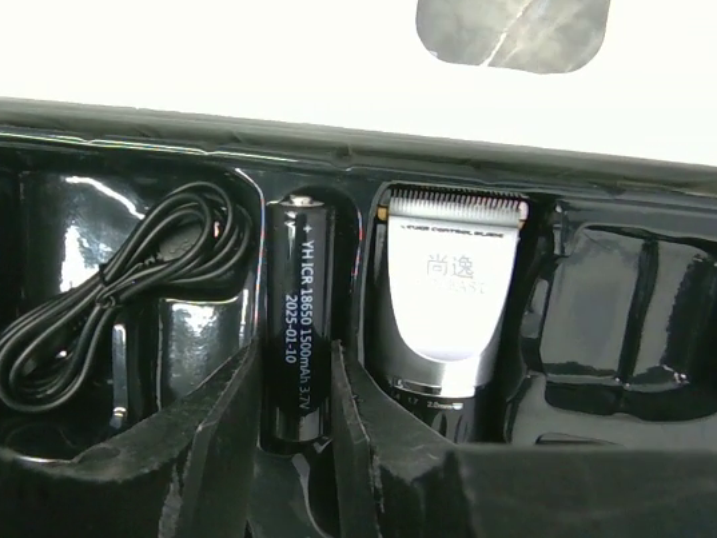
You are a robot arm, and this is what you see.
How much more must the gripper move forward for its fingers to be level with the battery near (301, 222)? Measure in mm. 18mm.
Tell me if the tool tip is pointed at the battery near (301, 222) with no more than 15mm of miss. No.
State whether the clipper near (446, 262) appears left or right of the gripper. Right.
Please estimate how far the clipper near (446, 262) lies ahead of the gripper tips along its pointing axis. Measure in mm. 24mm.
